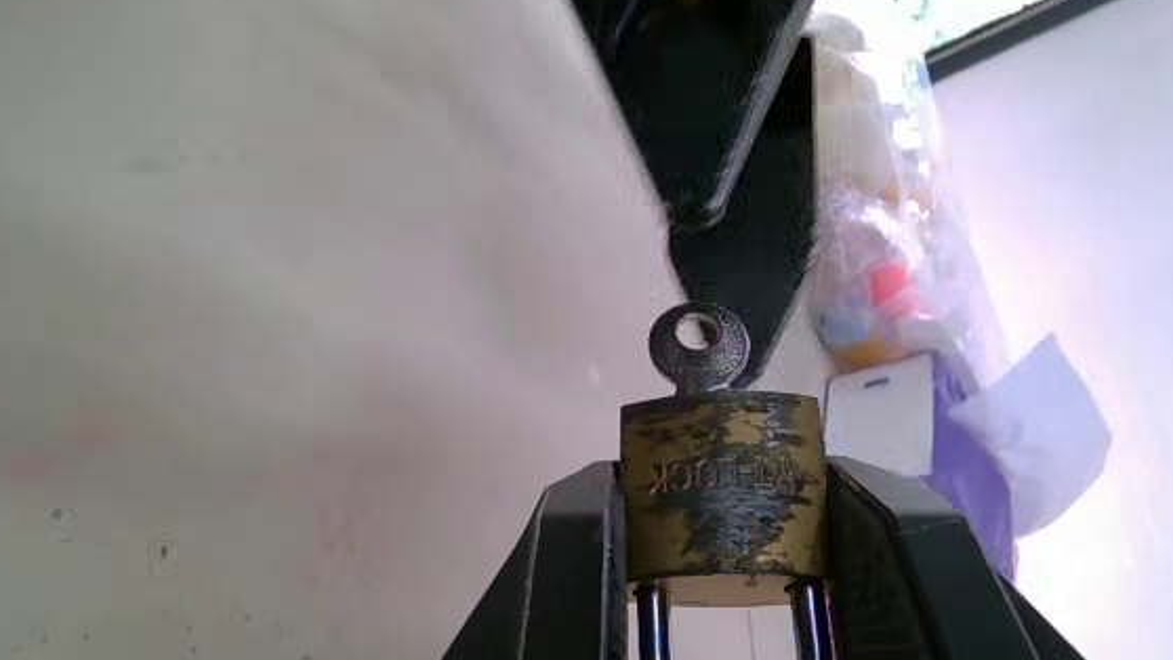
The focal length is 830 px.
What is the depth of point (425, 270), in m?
0.215
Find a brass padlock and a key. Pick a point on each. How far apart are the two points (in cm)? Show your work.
Brass padlock: pixel (724, 488), depth ≈ 9.0 cm
Key: pixel (698, 347), depth ≈ 10.9 cm
Gap in the image plane ≈ 1.7 cm
Depth gap = 10.9 − 9.0 = 1.9 cm
Straight-line distance = √(gap in the image plane² + depth gap²) = √(1.7² + 1.9²) = 2.5 cm
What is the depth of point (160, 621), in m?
0.134
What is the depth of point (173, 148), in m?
0.160
